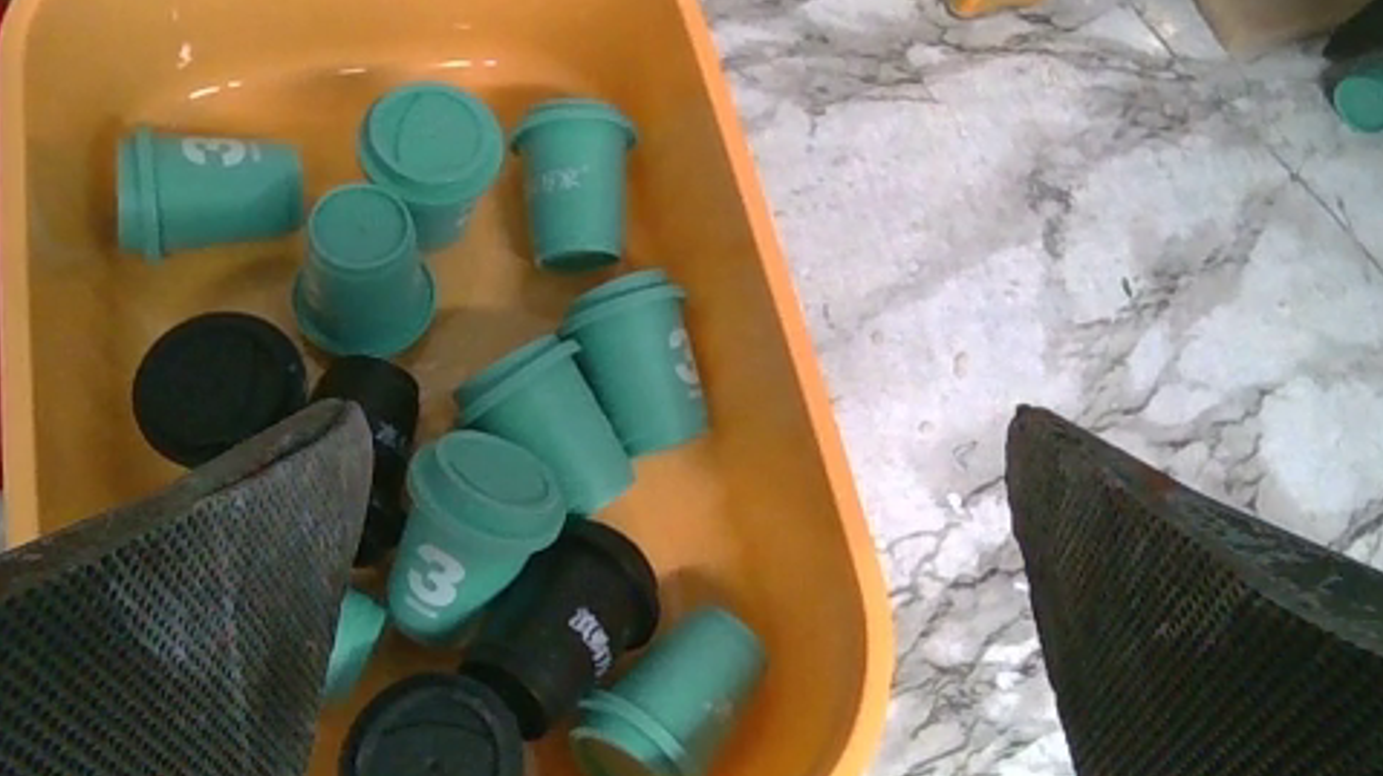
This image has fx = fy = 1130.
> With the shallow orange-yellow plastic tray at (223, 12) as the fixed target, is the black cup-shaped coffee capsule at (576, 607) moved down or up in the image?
Up.
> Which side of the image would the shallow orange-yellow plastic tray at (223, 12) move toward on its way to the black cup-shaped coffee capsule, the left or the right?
Right.
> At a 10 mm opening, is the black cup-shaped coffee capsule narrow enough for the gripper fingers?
No.
